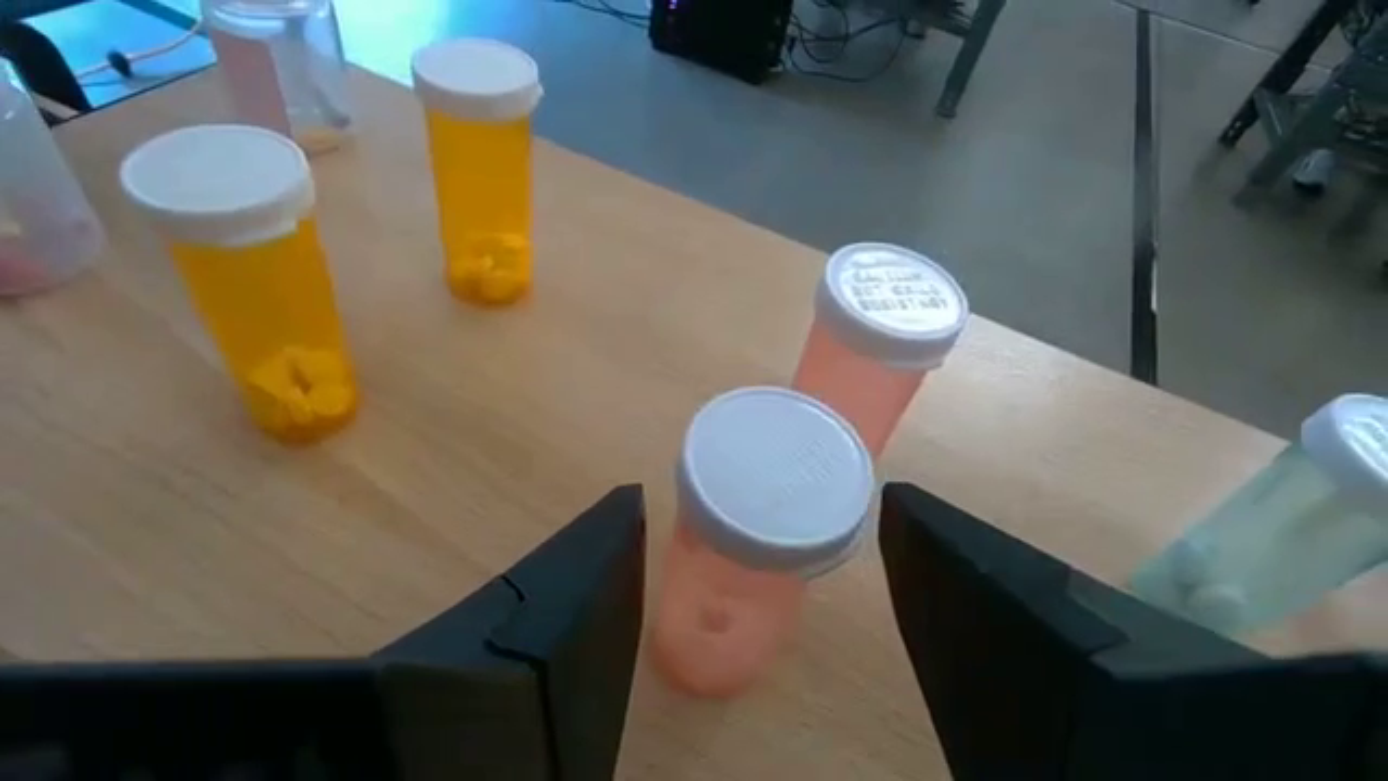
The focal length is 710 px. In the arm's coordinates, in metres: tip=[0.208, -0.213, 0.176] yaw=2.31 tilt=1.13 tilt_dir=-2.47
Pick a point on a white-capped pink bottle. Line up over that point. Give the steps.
White-capped pink bottle: at (749, 552)
Going straight down, the gripper lands at: (777, 511)
Offset right in the picture ≈ -0.008 m
Offset up in the picture ≈ -0.016 m
Picture right, in the arm's axes = (cos(yaw), sin(yaw)) = (cos(2.31), sin(2.31)) = (-0.674, 0.739)
Picture up, in the arm's axes = (-sin(yaw), cos(yaw)) = (-0.739, -0.674)
Move = offset right × picture right + offset up × picture up = -0.008 × (-0.674, 0.739) + (-0.016) × (-0.739, -0.674) = (0.017, 0.005) m
New position = tip + move = (0.208, -0.213) + (0.017, 0.005) = (0.225, -0.208) m
Length of the move = √(0.017² + 0.005²) = 0.018 m
Already lined up (within 0.02 m)? 0.018 < 0.02, so yes
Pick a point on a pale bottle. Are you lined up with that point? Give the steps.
Pale bottle: at (1278, 523)
Going straight down, the gripper lands at: (777, 511)
Offset right in the picture ≈ 0.096 m
Offset up in the picture ≈ 0.010 m
Picture right, in the arm's axes = (cos(yaw), sin(yaw)) = (cos(2.31), sin(2.31)) = (-0.674, 0.739)
Picture up, in the arm's axes = (-sin(yaw), cos(yaw)) = (-0.739, -0.674)
Move = offset right × picture right + offset up × picture up = 0.096 × (-0.674, 0.739) + 0.010 × (-0.739, -0.674) = (-0.072, 0.064) m
New position = tip + move = (0.208, -0.213) + (-0.072, 0.064) = (0.136, -0.149) m
Length of the move = √((-0.072)² + 0.064²) = 0.096 m
Lined up (within 0.02 m)? 0.096 ≥ 0.02, so no
